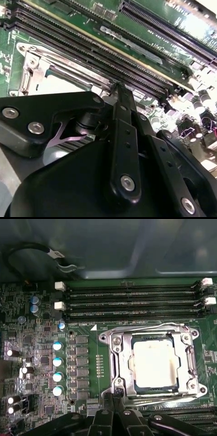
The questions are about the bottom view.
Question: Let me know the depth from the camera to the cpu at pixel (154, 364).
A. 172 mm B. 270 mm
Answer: A.

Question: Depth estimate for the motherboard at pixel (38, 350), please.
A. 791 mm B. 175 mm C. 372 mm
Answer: B.

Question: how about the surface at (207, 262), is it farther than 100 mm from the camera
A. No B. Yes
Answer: B.

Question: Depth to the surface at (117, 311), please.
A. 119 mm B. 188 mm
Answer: B.

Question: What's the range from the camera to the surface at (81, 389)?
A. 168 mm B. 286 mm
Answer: A.

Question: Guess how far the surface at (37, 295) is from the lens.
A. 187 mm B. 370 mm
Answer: A.

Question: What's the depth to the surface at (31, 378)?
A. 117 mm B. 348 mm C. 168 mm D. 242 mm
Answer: C.

